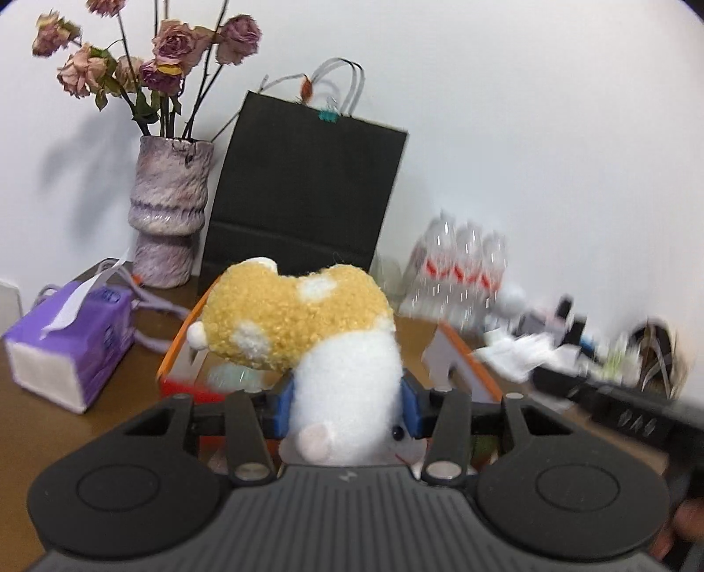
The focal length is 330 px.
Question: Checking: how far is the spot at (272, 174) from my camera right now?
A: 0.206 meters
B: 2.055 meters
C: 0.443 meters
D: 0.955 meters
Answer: C

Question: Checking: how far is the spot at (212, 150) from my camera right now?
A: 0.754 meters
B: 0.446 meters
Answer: B

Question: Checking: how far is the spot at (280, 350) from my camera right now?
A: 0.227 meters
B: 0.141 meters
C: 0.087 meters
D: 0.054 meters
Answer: B

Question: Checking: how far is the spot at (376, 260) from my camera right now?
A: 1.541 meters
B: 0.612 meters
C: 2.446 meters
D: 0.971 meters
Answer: B

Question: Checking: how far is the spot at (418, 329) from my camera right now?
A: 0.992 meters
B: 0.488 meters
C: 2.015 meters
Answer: B

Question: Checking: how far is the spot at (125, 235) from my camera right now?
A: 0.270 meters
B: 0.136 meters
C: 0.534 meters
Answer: C

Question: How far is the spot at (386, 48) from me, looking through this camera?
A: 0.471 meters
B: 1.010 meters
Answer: A

